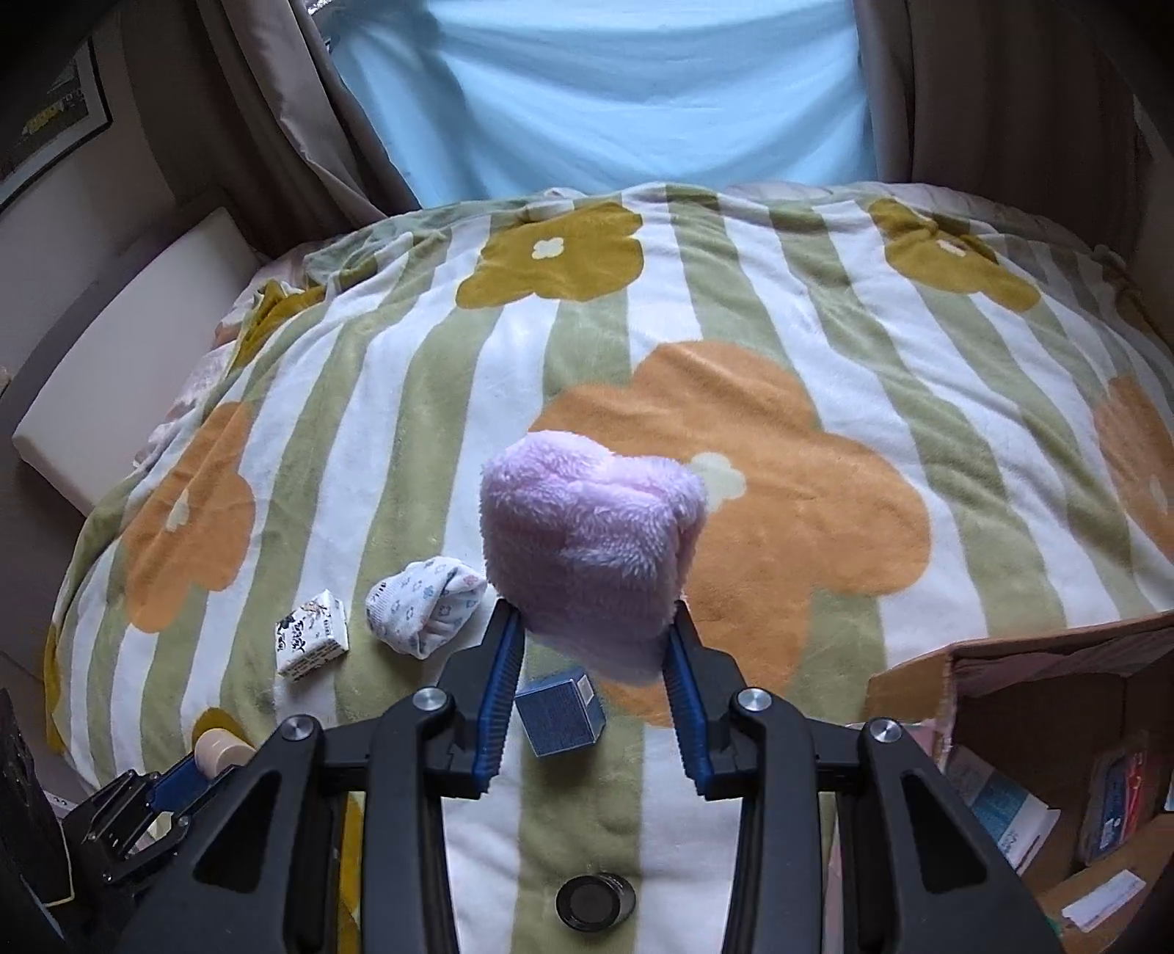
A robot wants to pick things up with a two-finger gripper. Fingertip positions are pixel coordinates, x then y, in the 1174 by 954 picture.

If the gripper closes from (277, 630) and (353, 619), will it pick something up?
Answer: Yes

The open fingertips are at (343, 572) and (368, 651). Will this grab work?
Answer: No

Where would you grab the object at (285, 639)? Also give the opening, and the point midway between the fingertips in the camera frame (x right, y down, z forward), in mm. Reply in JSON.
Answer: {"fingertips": [[293, 603], [322, 682]], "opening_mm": 82, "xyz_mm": [-206, 101, 275]}

